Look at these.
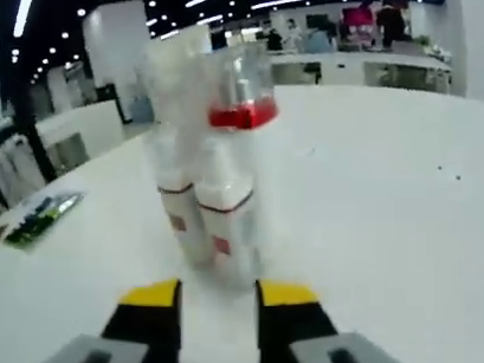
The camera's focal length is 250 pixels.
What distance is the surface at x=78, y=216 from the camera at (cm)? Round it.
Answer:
31 cm
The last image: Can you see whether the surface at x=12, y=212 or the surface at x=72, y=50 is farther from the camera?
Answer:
The surface at x=72, y=50
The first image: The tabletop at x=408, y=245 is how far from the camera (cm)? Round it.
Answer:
18 cm
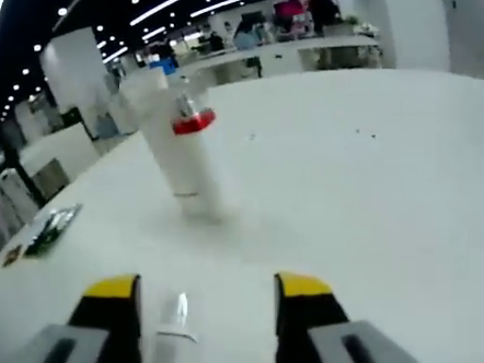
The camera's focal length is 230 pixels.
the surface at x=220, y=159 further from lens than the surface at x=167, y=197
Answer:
Nope
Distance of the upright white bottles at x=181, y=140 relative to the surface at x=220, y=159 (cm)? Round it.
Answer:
4 cm
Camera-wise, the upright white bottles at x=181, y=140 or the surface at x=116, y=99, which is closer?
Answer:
The upright white bottles at x=181, y=140
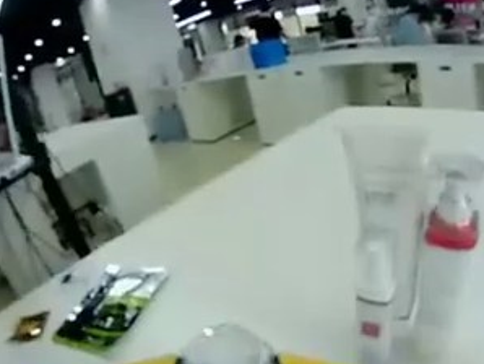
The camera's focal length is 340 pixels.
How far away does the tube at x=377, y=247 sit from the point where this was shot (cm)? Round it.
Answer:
21 cm
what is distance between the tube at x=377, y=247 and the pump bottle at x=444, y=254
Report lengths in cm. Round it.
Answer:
5 cm
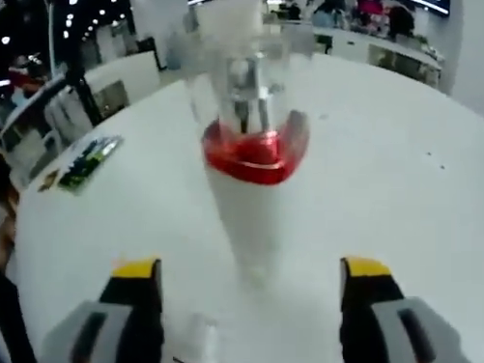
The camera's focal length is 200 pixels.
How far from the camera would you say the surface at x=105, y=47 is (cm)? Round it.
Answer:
328 cm
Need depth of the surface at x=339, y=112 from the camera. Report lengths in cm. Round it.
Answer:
32 cm
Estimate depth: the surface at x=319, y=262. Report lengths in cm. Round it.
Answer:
16 cm
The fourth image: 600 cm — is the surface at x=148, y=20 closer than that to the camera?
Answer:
Yep
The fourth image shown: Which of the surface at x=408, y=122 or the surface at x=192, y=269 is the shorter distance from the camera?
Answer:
The surface at x=192, y=269
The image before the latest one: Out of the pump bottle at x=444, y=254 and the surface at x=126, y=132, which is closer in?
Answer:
The pump bottle at x=444, y=254
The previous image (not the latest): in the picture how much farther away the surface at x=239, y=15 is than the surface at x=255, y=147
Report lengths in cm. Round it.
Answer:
204 cm
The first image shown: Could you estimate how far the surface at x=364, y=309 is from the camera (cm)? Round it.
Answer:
14 cm
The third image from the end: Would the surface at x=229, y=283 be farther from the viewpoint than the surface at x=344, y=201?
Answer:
Nope
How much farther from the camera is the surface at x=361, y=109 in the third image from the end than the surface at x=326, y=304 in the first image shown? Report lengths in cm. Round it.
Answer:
28 cm
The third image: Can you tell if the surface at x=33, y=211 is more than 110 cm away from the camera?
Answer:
Yep
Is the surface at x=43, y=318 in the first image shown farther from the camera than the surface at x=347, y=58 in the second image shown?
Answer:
Nope
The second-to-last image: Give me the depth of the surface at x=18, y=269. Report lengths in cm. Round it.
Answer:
150 cm
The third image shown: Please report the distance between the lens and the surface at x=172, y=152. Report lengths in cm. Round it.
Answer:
389 cm
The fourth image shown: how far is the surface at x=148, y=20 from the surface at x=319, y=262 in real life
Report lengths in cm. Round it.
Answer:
479 cm
